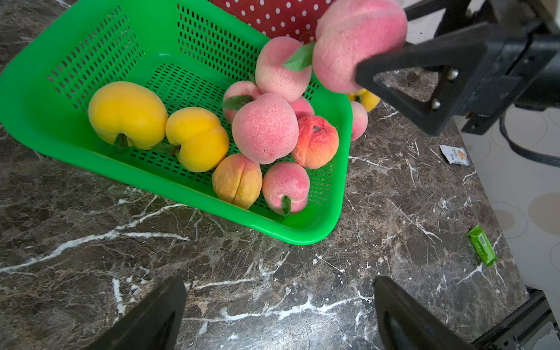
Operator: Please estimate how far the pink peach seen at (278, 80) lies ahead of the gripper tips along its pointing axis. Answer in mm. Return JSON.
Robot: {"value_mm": 219}
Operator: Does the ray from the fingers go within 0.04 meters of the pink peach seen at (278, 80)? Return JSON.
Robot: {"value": false}
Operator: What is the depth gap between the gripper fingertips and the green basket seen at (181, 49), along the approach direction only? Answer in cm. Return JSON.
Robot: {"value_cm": 33.2}
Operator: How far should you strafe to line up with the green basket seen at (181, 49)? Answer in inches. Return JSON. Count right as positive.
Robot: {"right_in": -6.5}
